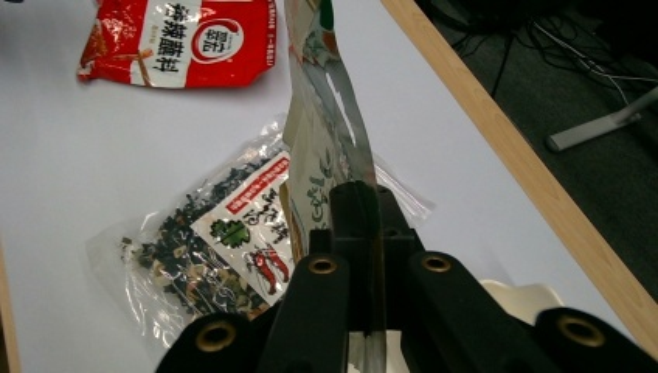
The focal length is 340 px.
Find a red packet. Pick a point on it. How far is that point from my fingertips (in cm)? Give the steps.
Where the fingertips would meet: pixel (355, 206), depth ≈ 11.2 cm
Red packet: pixel (174, 42), depth ≈ 40.3 cm
Forward = object depth - fingertip depth = 40.3 - 11.2 = 29.1 cm
Right of the fingertips ≈ -19.4 cm
Down from the fingertips ≈ -17.9 cm
Total distance = √(forward² + right² + down²) = √(29.1² + (-19.4)² + (-17.9)²) = 39.3 cm
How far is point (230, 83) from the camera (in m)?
0.374
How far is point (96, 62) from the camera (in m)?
0.362
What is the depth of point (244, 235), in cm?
30.0
